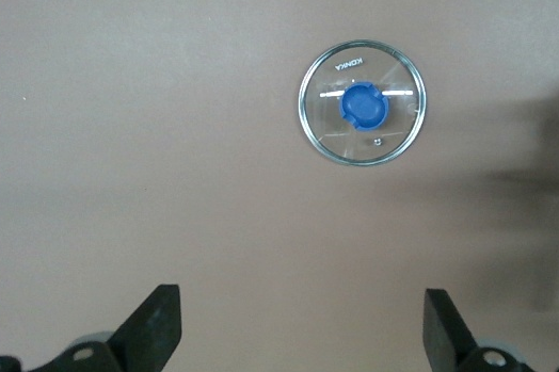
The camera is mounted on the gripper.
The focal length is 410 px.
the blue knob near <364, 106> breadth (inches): 2.4
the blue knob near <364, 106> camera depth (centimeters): 51.4
